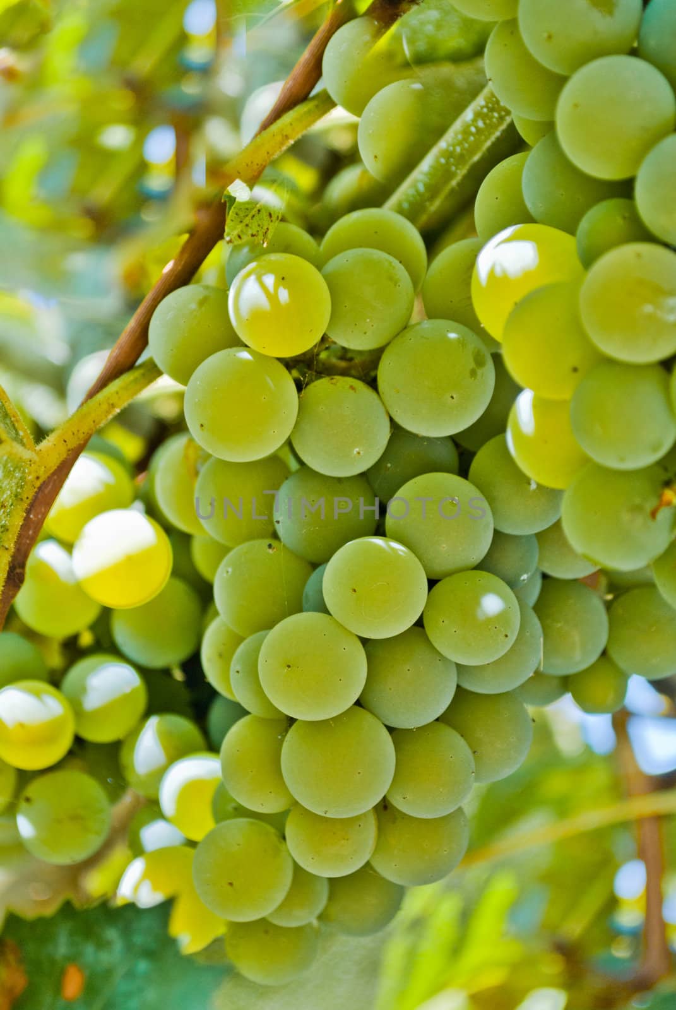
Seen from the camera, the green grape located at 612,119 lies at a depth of 0.17 m.
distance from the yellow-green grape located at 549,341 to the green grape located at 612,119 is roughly 0.03 m
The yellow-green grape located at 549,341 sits 0.17 m from the camera.
